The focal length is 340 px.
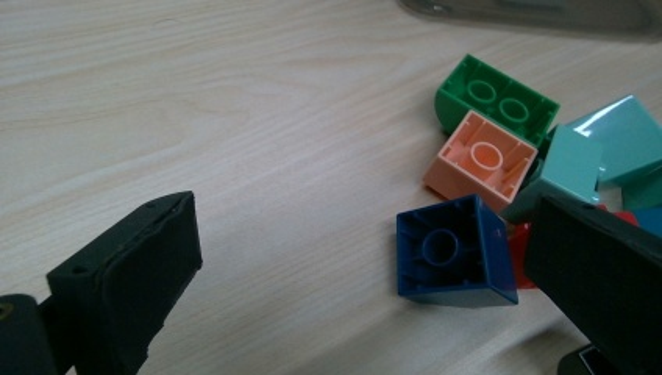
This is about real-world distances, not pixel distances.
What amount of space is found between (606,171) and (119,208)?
0.670ft

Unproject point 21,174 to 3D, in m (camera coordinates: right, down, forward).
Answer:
(-0.124, -0.005, 0.134)

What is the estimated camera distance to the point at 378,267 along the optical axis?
131 millimetres

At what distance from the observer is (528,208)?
133 mm

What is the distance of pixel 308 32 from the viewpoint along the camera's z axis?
0.193m

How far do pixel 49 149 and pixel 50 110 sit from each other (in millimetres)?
22

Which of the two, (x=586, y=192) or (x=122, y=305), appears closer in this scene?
(x=122, y=305)

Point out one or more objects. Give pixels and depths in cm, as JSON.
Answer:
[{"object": "green block", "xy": [495, 107], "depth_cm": 15.9}, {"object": "dark blue block", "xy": [452, 250], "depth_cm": 11.8}, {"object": "peach block", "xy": [483, 160], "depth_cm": 14.1}]

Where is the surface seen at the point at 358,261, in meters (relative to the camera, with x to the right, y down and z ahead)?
(0.011, 0.029, 0.132)

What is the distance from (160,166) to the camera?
0.142 meters

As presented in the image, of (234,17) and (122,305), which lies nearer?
(122,305)

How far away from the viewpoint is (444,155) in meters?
0.133

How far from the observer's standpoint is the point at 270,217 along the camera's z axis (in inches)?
5.38

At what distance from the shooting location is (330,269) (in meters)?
0.129

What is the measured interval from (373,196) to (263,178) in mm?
48

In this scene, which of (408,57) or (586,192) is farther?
(408,57)

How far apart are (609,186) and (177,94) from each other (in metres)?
0.208

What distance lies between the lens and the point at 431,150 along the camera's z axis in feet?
0.531
